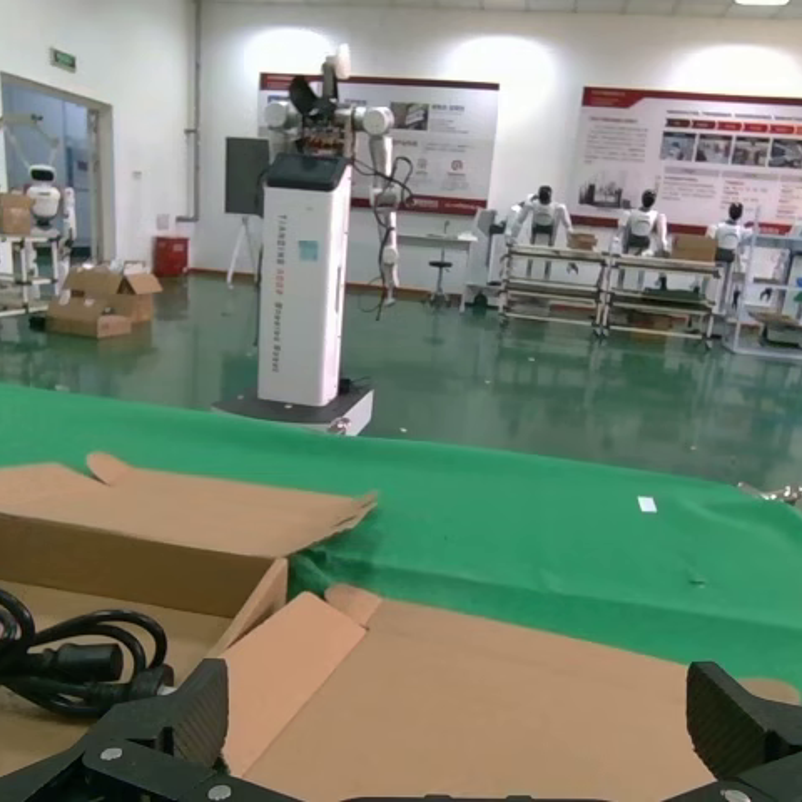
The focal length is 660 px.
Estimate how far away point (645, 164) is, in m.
5.948
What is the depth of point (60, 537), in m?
0.475
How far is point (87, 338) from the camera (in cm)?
454.3
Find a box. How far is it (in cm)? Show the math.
Pixel: (692, 249)
Edge pixels: (674, 245), (715, 251)
Size in the image = √((715 − 674)² + (251 − 245)²) = 41 px
Actual size ≈ 34.0 cm
Depth = focal length × actual size / size in the image = 660 × 34.0 / 41 = 547.3 cm
